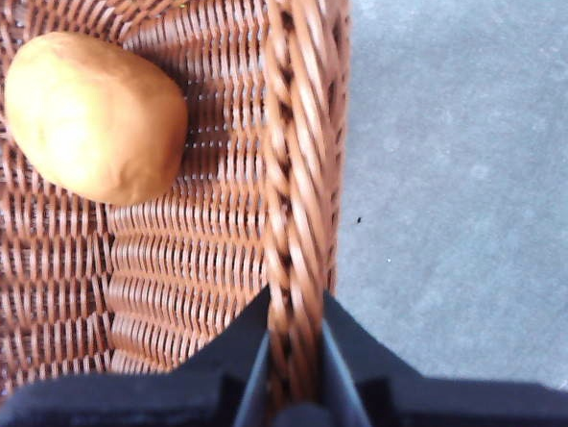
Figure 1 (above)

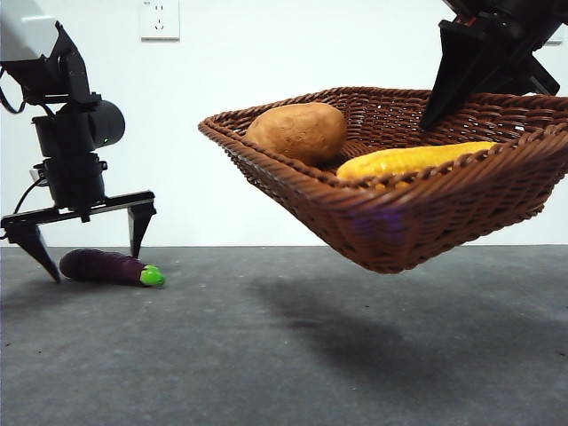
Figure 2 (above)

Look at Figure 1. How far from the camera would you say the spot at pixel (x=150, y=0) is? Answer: approximately 0.187 m
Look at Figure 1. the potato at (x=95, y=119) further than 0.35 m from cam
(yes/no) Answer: no
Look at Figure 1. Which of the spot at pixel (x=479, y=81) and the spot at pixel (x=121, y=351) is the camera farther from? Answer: the spot at pixel (x=479, y=81)
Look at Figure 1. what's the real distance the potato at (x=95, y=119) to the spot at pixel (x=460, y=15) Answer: approximately 0.275 m
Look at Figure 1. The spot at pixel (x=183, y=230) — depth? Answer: approximately 0.187 m
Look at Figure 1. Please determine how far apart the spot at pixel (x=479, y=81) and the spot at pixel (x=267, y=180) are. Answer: approximately 0.255 m
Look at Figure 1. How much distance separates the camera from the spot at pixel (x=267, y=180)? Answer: approximately 0.097 m
